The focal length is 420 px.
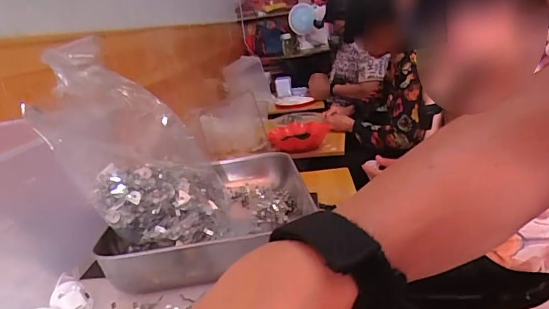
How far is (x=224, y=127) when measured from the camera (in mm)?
1797

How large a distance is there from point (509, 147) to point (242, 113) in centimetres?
155.0

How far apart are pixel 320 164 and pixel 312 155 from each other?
0.061 metres

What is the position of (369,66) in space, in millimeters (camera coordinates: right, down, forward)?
(522, -483, 2330)

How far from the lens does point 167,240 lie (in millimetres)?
366

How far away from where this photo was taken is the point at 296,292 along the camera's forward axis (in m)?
0.157

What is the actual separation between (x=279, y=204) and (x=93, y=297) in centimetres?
22.3

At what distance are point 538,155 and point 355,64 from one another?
2.239 meters

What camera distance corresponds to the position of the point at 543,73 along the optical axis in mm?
264

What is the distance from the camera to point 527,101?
0.249 meters

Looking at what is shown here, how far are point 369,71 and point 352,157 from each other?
2.845 feet

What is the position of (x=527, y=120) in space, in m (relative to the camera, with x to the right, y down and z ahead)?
(0.141, -0.019, 0.235)

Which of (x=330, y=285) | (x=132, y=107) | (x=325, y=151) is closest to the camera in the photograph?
(x=330, y=285)

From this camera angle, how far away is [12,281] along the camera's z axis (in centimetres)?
37.7

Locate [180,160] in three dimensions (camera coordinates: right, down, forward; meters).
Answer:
(-0.098, 0.006, 0.441)

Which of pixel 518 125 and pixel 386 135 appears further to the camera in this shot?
pixel 386 135

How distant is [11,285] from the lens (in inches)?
14.62

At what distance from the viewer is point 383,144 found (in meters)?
1.639

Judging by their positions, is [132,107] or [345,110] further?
[345,110]

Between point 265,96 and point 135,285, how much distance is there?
222.4 centimetres

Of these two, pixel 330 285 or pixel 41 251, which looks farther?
pixel 41 251

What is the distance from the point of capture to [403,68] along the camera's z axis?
1.576m

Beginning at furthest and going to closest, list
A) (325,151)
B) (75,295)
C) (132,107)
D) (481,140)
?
1. (325,151)
2. (132,107)
3. (75,295)
4. (481,140)
